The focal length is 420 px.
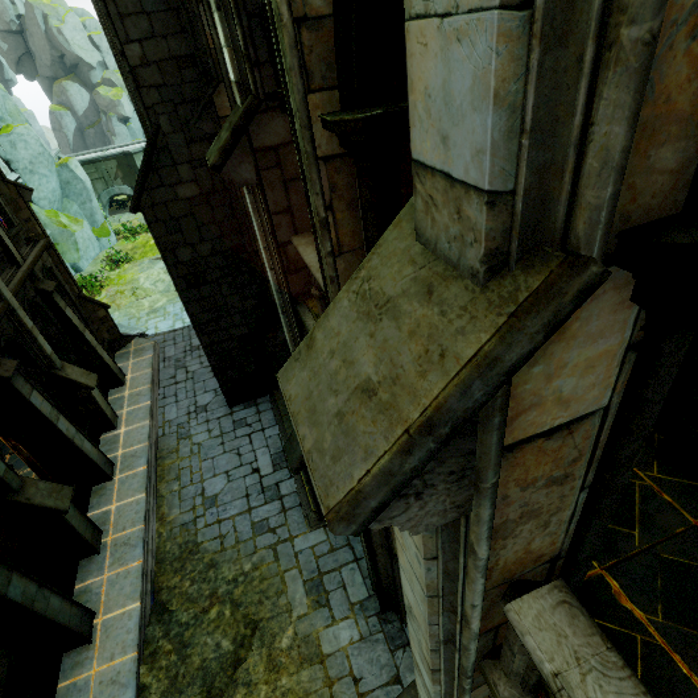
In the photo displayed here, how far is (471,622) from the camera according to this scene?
2410 millimetres

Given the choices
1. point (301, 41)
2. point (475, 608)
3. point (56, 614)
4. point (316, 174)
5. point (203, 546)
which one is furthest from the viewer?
point (203, 546)

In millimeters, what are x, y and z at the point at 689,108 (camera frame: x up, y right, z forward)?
(605, 861, 1073)

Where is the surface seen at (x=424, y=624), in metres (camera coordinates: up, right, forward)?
(-1.91, 0.53, 2.88)

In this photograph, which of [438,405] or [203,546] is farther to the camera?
[203,546]

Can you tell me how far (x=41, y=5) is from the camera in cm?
5353

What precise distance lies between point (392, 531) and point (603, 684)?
499cm

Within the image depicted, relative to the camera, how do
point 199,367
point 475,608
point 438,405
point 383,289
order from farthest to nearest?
point 199,367 → point 475,608 → point 383,289 → point 438,405

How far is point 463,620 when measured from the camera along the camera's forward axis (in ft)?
8.20

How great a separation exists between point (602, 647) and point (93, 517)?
46.3ft

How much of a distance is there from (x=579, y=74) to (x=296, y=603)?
11405mm

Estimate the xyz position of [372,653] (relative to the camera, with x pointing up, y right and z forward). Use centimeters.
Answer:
(-657, 52, 893)

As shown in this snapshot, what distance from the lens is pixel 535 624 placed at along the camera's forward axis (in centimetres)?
212

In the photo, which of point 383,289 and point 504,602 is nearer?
point 383,289

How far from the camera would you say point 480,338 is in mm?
1252

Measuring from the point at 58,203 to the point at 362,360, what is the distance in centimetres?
3215

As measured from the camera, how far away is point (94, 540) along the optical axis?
11.4 meters

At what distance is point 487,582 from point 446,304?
1.80 m

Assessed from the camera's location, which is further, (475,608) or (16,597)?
(16,597)

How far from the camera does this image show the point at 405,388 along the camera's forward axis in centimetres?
140

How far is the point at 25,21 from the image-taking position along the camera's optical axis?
55362 millimetres

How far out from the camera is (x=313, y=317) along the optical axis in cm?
726

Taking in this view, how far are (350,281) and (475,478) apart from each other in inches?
39.0
